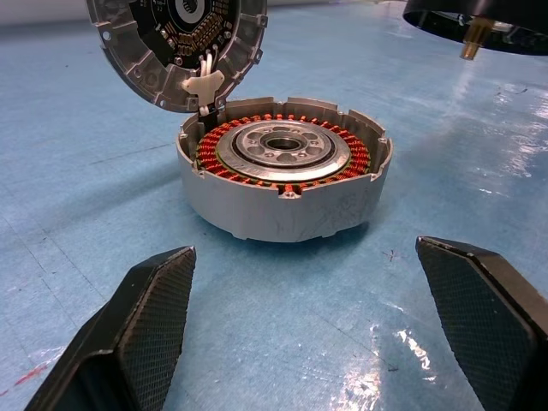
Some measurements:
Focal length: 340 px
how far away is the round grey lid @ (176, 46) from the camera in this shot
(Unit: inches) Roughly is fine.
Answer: It's about 5in away.
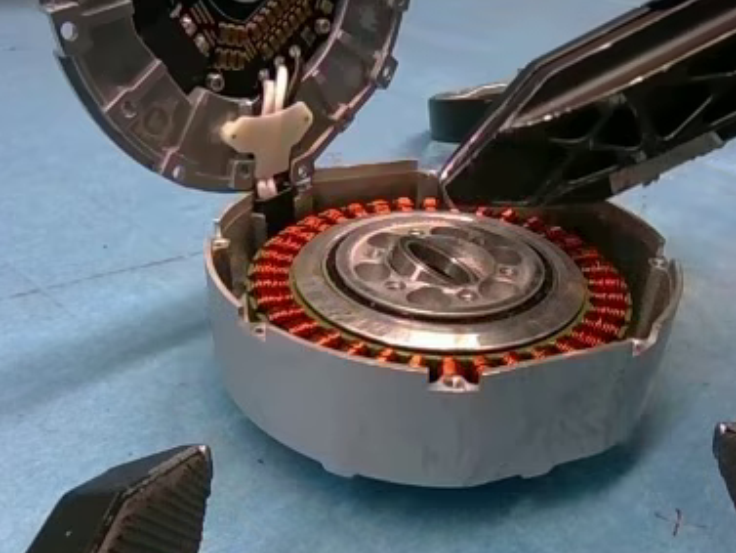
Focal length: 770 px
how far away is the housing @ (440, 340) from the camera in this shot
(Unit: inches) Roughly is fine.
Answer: It's about 5in away.
